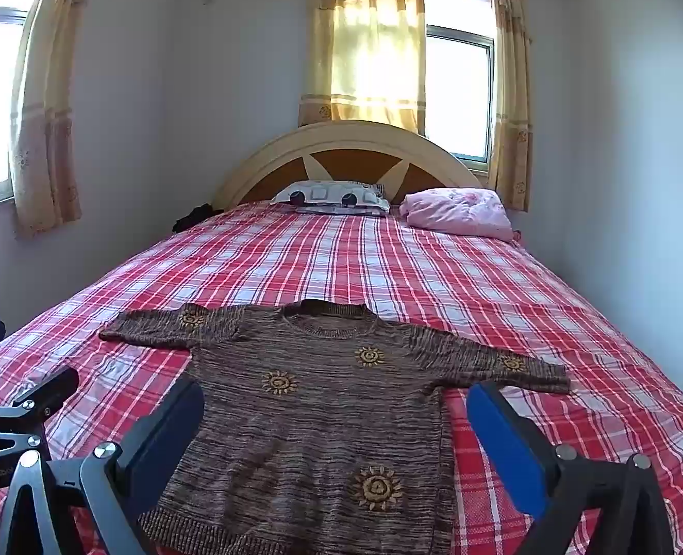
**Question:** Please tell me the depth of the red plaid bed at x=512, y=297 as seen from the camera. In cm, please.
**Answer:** 81

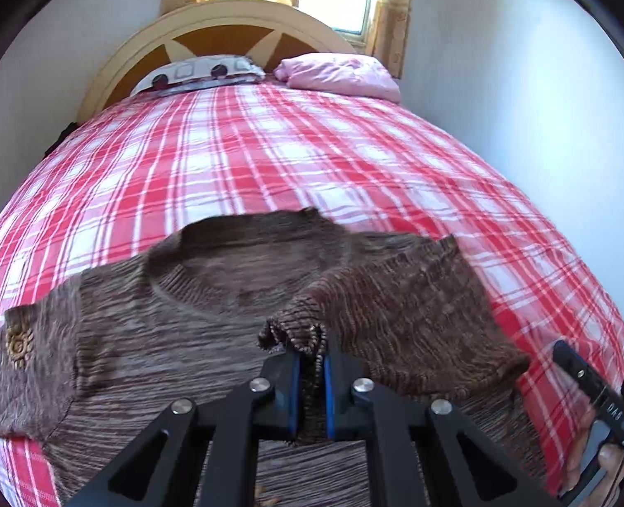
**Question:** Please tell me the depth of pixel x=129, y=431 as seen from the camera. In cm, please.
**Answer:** 11

